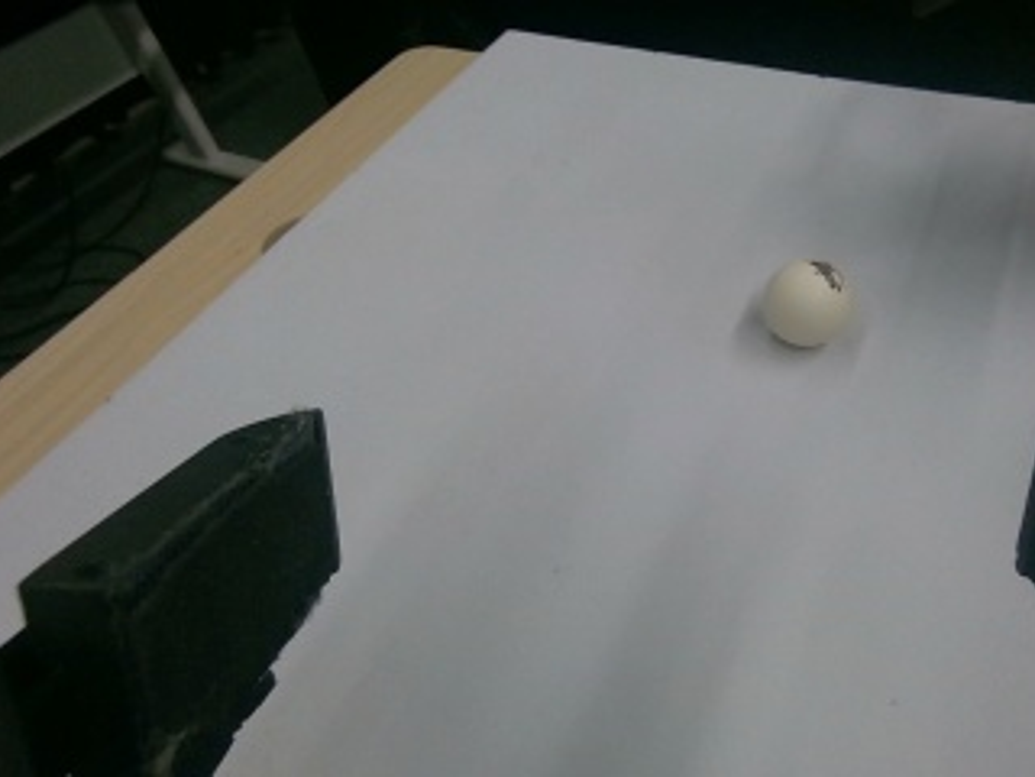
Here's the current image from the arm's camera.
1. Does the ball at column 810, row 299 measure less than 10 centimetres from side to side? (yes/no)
Yes.
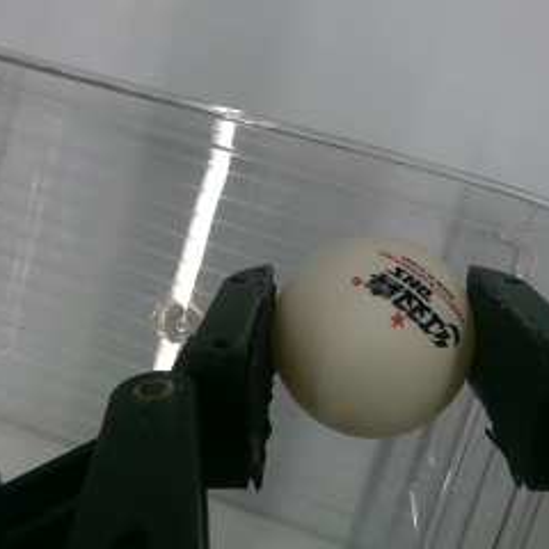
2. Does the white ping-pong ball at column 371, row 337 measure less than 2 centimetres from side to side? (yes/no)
No.
